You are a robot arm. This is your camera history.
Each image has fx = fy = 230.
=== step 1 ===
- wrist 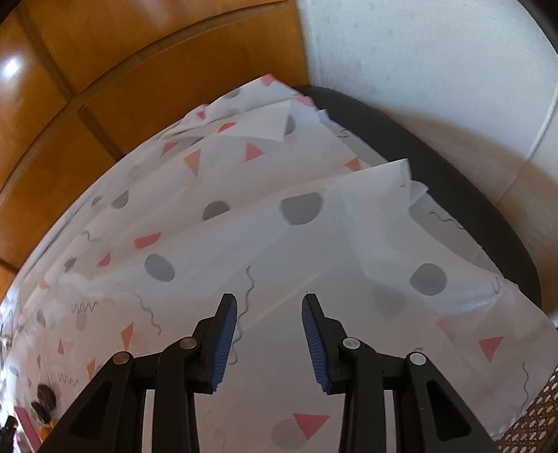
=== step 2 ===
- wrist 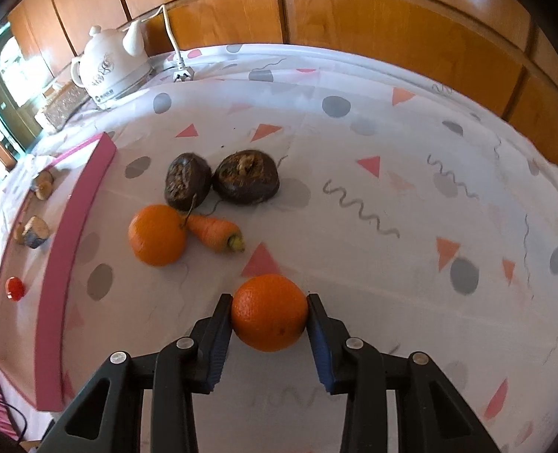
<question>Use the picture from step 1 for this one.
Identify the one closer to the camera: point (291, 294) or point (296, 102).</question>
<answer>Looks like point (291, 294).</answer>
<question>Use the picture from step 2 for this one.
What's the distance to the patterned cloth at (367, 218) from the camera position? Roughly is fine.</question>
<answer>Maybe 15 cm.</answer>
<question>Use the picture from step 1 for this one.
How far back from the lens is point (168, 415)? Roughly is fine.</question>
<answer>4 cm or so.</answer>
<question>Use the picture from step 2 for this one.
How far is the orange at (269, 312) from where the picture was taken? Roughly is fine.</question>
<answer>Looks like 9 cm.</answer>
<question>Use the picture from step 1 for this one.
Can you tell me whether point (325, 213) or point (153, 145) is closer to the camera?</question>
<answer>Point (325, 213) is closer.</answer>
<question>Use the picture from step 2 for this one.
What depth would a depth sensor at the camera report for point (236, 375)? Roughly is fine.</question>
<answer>That's 11 cm.</answer>
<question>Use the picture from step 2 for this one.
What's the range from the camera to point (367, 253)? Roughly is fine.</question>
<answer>Looks like 14 cm.</answer>
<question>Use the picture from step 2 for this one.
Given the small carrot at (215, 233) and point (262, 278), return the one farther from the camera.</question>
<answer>The small carrot at (215, 233) is more distant.</answer>
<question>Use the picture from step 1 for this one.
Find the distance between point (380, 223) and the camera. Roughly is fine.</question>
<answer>I'd estimate 15 cm.</answer>
